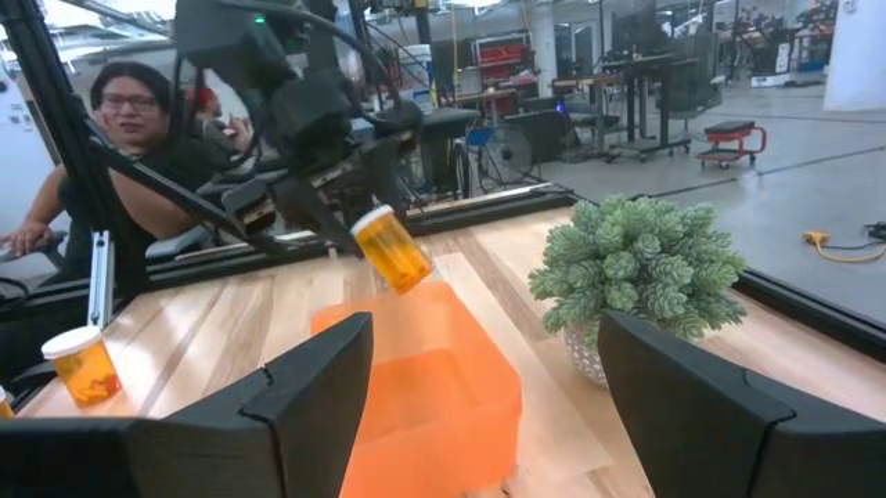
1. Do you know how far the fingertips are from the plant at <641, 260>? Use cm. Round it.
23
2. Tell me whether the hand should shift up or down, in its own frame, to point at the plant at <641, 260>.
down
